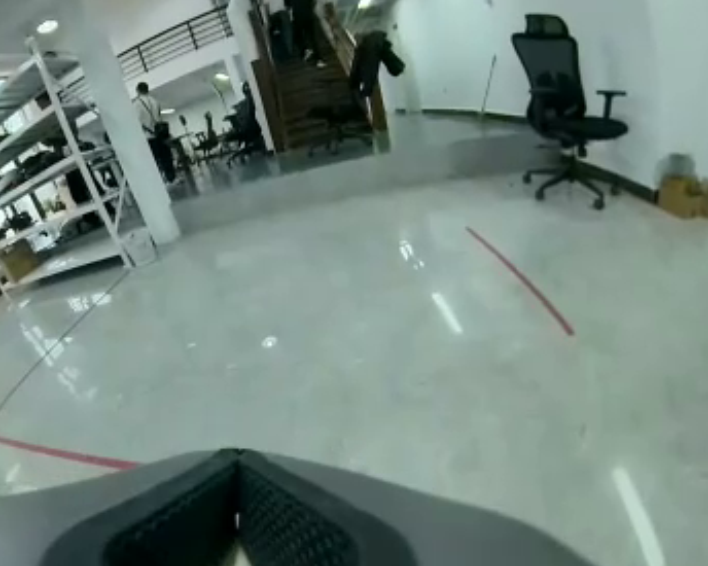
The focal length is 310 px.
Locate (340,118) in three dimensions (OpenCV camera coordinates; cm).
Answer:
(-5.4, -157.0, 287.5)

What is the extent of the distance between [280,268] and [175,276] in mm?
737

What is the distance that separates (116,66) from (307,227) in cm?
210.4

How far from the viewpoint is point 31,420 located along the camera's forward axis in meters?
0.71

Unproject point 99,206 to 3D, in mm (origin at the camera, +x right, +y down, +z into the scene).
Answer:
(-1833, -625, 1758)

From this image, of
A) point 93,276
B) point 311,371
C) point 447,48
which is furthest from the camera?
point 447,48

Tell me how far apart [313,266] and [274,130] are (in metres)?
3.01

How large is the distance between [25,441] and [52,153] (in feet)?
7.66

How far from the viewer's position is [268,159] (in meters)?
3.58

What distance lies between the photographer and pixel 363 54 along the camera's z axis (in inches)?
99.05

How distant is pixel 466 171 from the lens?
252.6 cm

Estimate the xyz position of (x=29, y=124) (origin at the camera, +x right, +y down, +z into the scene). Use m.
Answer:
(-2.213, -1.274, 1.309)

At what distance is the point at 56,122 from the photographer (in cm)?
157.8

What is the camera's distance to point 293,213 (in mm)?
2417

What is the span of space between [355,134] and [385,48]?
918 millimetres

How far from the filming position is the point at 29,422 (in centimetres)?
70.2

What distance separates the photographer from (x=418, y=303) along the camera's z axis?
3.950 ft

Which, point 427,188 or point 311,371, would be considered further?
point 427,188

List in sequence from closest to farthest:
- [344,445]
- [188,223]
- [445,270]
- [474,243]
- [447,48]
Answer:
[344,445] → [445,270] → [474,243] → [188,223] → [447,48]

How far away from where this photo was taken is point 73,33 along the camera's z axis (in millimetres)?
1407

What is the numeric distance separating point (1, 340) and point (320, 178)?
283.2 cm

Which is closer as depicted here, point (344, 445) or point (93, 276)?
point (344, 445)

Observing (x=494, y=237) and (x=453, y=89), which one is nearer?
(x=494, y=237)
